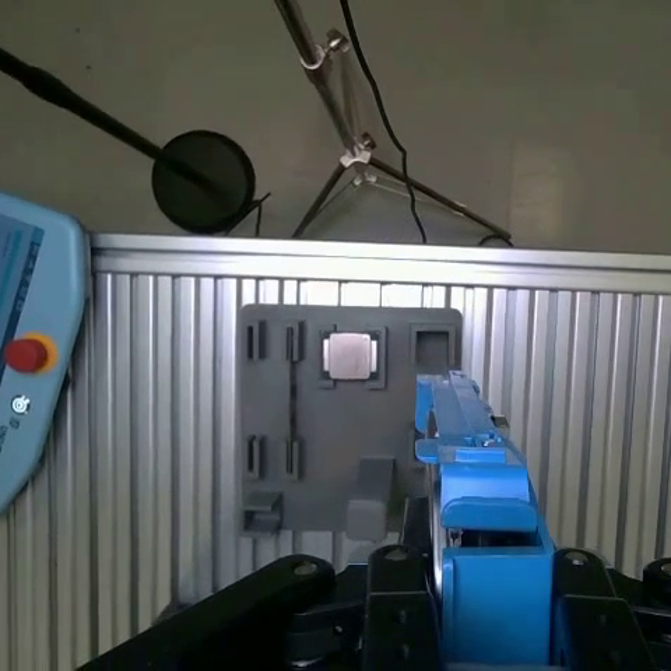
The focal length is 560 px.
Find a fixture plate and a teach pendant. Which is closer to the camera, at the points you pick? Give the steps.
Fixture plate: at (337, 431), depth ≈ 51.6 cm
Teach pendant: at (10, 351), depth ≈ 45.9 cm
Compare the depths: 45.9 < 51.6
Answer: teach pendant
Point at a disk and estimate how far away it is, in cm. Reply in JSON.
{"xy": [474, 463], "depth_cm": 12.3}
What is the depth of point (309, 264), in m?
0.514
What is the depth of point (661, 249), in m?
1.317
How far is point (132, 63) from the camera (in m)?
1.262
